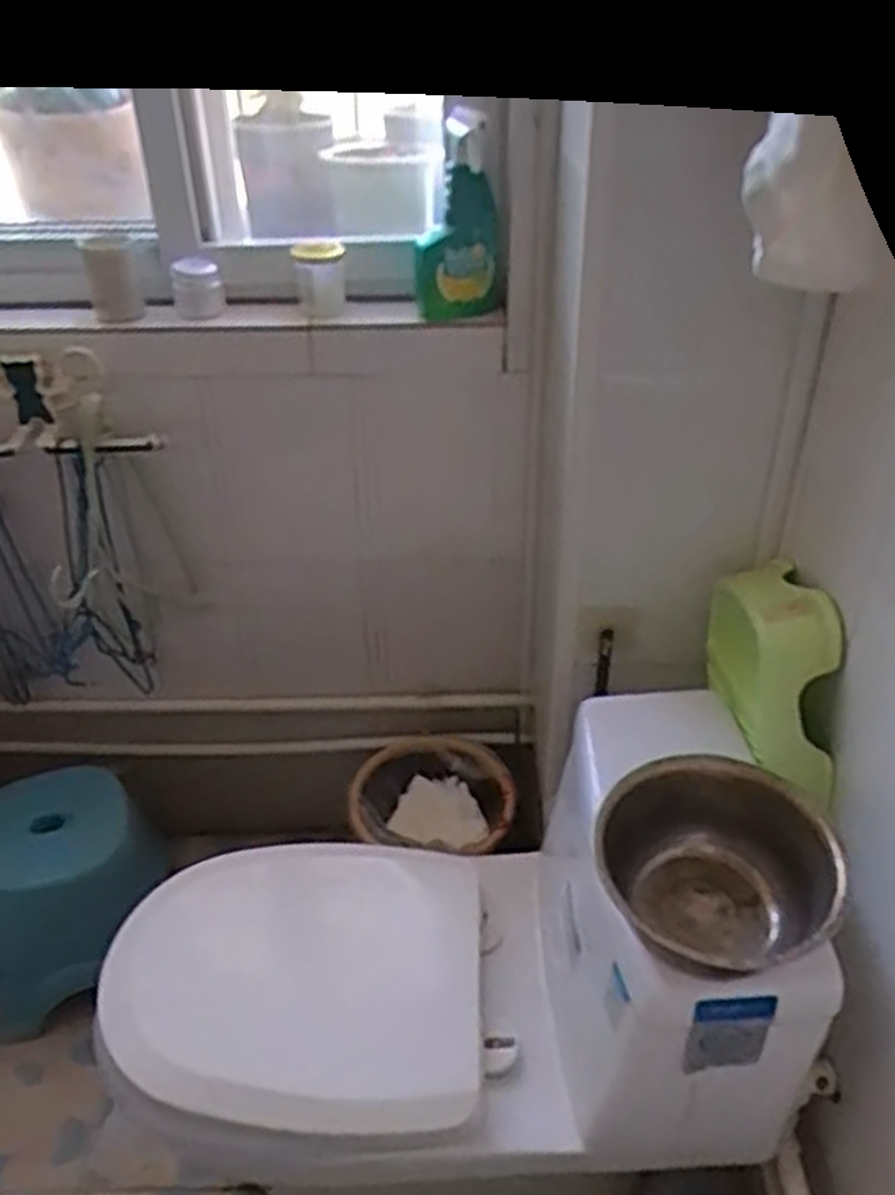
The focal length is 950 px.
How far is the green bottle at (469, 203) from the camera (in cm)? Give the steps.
Edge pixels: (460, 103), (459, 319)
Actual size ≈ 25.8 cm
Size in the image = √((460 − 459)² + (319 − 103)²) = 216 px
Distance = focal length × actual size ÷ size in the image = 950 × 25.8 ÷ 216 = 113.5 cm
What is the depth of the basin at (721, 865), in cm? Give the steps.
Edge pixels: (596, 865), (846, 865)
Actual size ≈ 21.3 cm
Size in the image = 846 − 596 = 250 px
Distance = focal length × actual size ÷ size in the image = 950 × 21.3 ÷ 250 = 80.9 cm
